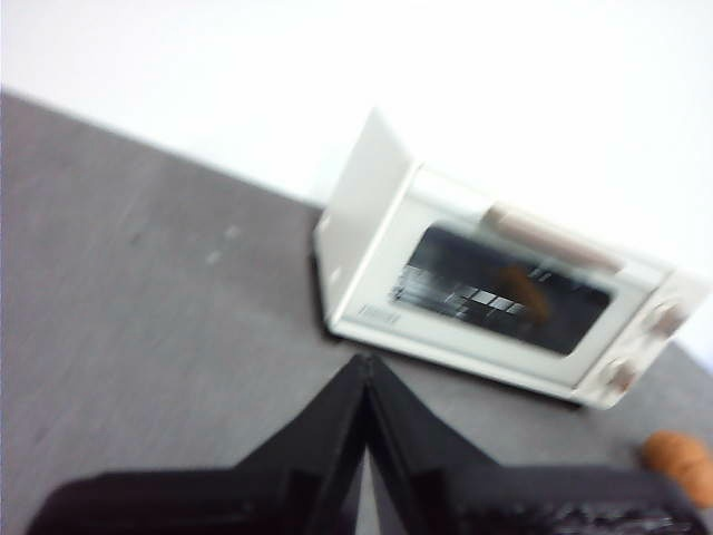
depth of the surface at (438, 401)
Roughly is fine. 49 cm
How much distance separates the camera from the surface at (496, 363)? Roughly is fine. 53 cm
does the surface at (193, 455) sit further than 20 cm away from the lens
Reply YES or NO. YES
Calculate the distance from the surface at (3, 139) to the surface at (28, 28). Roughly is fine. 17 cm
